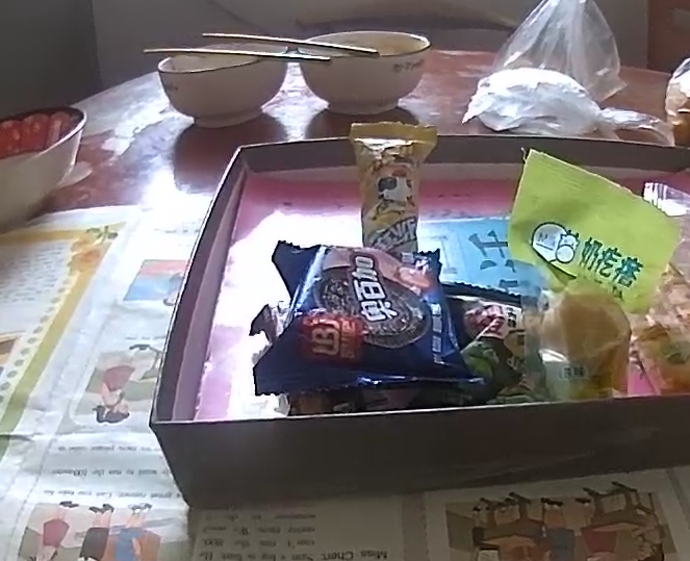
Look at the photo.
Compute the depth of the shallow grey box at pixel (532, 438) in camera coordinates.
Answer:
193 mm
Camera-to-surface at (609, 444) range?
Answer:
197 mm
From the shallow grey box at pixel (532, 438), how far is the surface at (188, 65)?
Answer:
490 mm
Nearer to camera: the surface at (666, 515), or the surface at (86, 46)?
Answer:
The surface at (666, 515)
Tell me which of the surface at (432, 298) and the surface at (211, 115) is more distant from the lens.
Answer:
The surface at (211, 115)
Where along the depth axis is the surface at (252, 505), counting from the camera?
Answer:
208 mm
